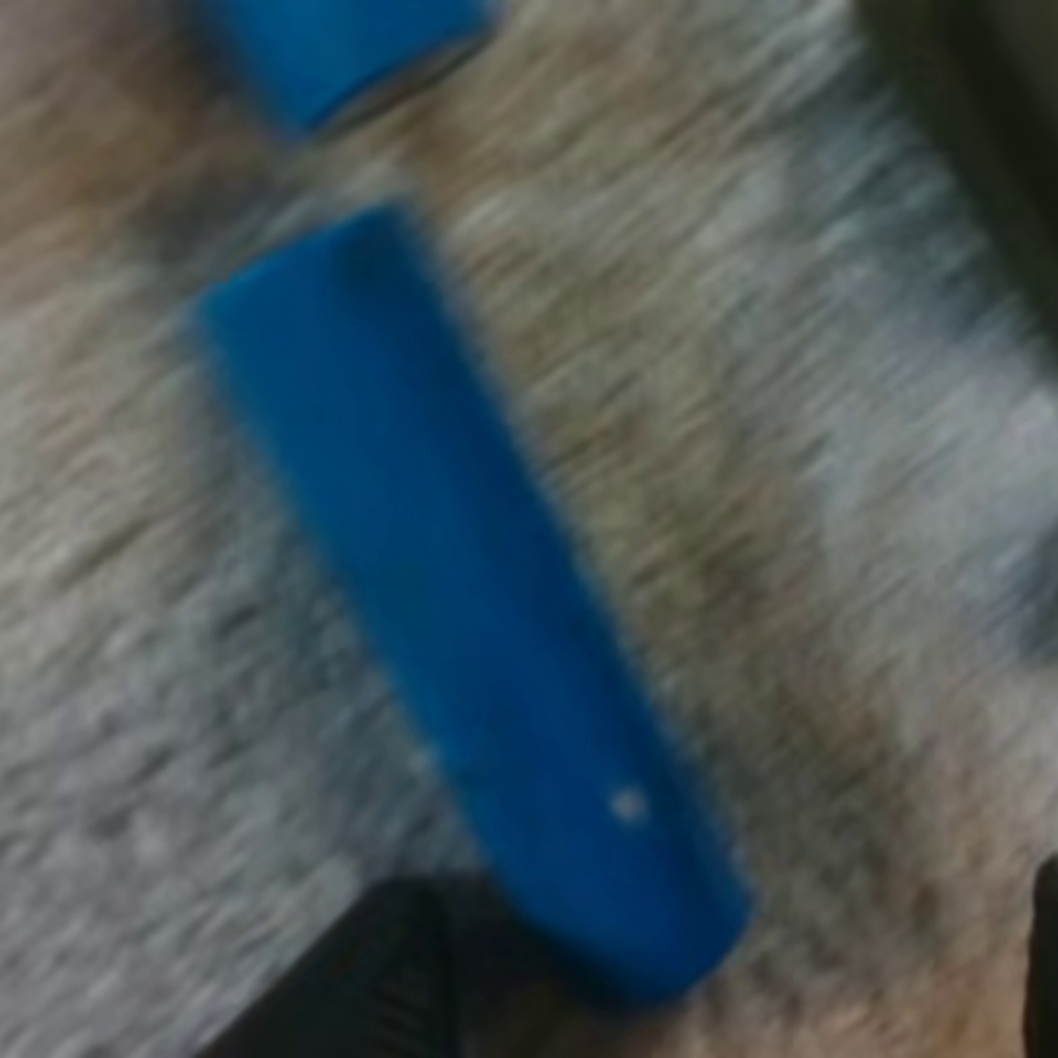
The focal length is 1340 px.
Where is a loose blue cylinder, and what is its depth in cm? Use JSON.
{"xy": [466, 598], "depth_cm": 10.1}
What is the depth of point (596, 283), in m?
0.114
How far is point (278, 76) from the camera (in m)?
0.094
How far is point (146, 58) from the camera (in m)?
0.103
